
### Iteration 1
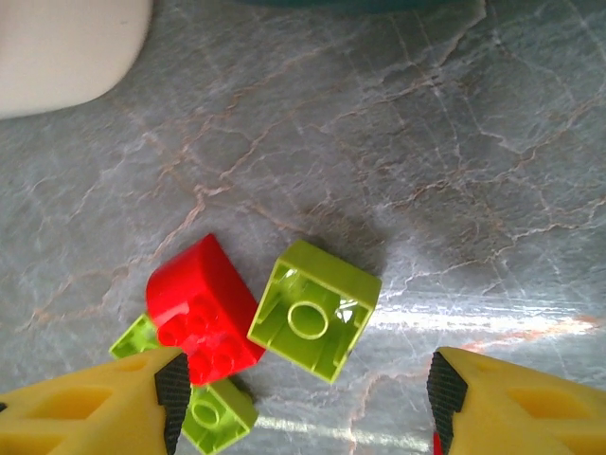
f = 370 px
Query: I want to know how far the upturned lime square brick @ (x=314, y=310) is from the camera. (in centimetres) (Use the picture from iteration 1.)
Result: Approximately 11.7 cm.
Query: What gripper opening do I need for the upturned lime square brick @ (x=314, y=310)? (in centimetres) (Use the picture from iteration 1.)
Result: Approximately 3.2 cm.

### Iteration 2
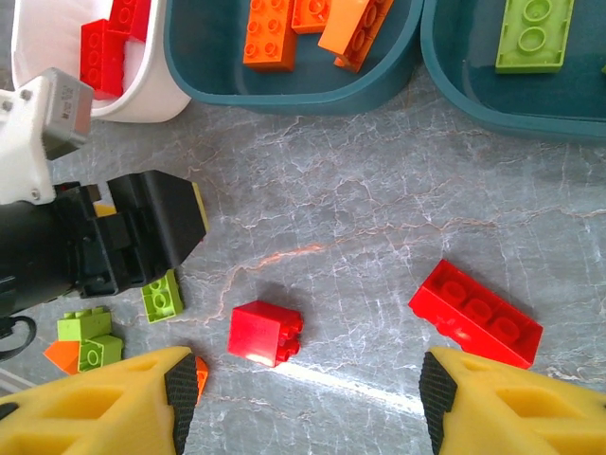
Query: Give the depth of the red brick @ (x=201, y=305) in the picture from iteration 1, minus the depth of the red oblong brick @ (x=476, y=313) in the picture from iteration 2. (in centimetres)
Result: -6.7 cm.
